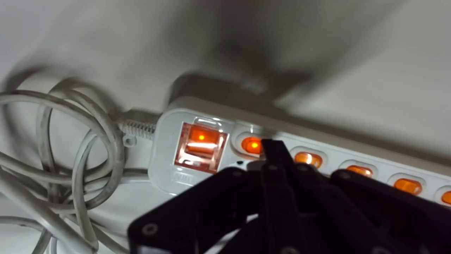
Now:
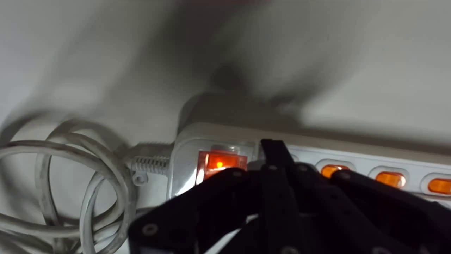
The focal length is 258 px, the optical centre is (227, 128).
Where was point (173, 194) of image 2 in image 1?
[156, 160]
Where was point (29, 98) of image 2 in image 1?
[35, 52]
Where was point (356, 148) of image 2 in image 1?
[333, 141]
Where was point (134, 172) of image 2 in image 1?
[124, 134]
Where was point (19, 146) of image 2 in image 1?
[22, 95]
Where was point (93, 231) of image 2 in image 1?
[84, 182]
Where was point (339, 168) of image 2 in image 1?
[310, 156]
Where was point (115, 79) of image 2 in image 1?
[116, 44]
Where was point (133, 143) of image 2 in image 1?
[126, 108]
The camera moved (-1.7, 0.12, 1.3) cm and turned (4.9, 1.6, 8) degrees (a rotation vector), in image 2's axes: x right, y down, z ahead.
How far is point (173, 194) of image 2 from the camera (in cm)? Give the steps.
In image 1: (156, 160)
Lens distortion: small
Corrected for the turn = (156, 160) rotated by (-4.9, -1.6, -8) degrees = (154, 193)
Parallax in x = 154 - 173 = -19 px
Pixels from centre = 154 - 227 = -73 px
Depth = (focal length · move right - pixels from centre · move ahead) / parallax = (258 · (-1.7) - (-73) · 1.3) / (-19) = (-438.6 - (-94.9)) / (-19) = -343.7 / (-19) = 18.1 cm
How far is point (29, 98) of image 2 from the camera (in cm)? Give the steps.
In image 1: (35, 52)
Lens distortion: small
Corrected for the turn = (35, 52) rotated by (-4.9, -1.6, -8) degrees = (20, 102)
Parallax in x = 20 - 29 = -9 px, too small to triangulate
Estimated depth ≈ 19.5 cm
